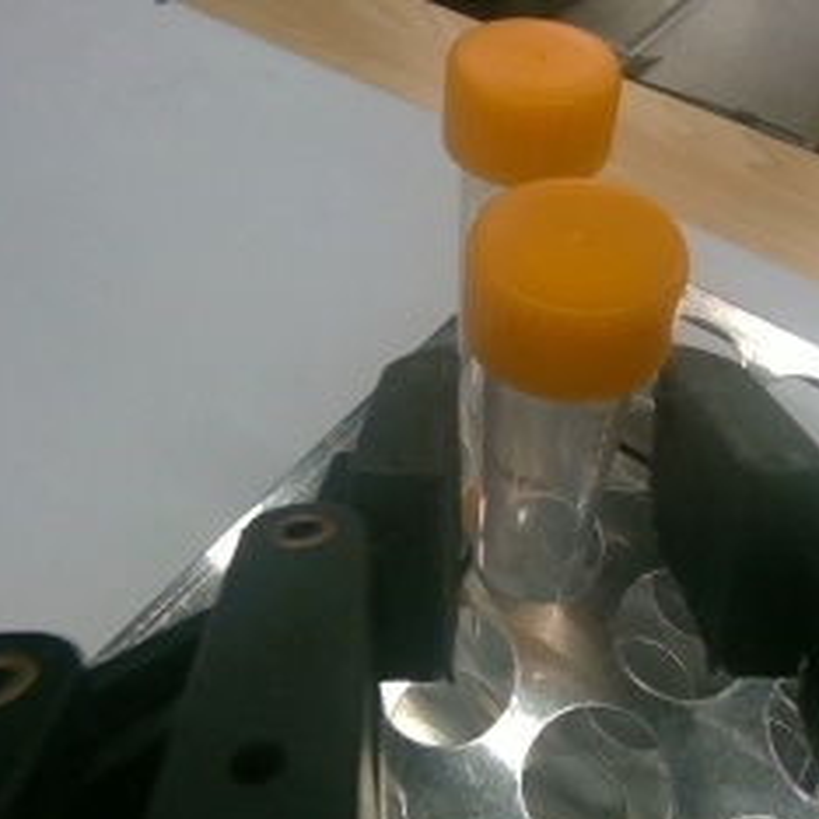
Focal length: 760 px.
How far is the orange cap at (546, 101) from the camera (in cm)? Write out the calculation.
True size ≈ 2.0 cm
Endpoints: (446, 101), (617, 101)
Size in the image = 617 - 446 = 171 px
Depth = focal length · true size / size in the image = 760 · 2.0 / 171 = 8.9 cm
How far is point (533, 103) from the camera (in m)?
0.083
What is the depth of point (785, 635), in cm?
8.3
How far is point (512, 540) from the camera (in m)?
0.098
